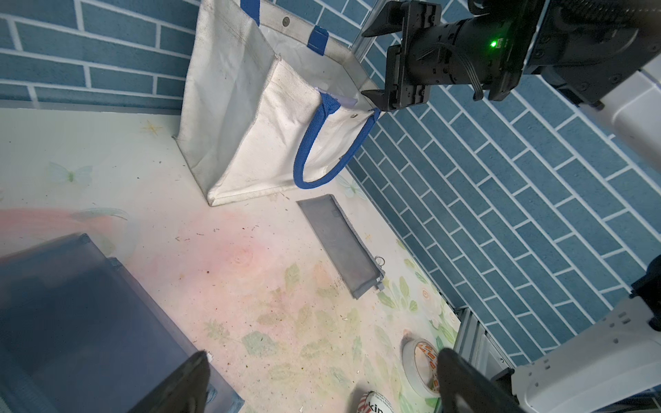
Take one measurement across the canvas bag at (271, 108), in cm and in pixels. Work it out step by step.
Real size ≈ 31.4 cm
Edge pixels: (184, 94), (373, 125)
Size in pixels = sqrt((373 - 184)^2 + (125 - 94)^2) = 192 px
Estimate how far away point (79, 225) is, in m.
0.28
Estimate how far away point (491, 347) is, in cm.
64.0
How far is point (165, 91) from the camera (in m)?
0.44
